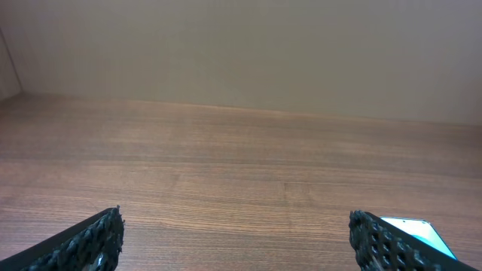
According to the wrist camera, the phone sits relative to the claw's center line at 18 cm down.
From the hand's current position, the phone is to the right.
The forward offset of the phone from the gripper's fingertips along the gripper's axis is 16 cm.
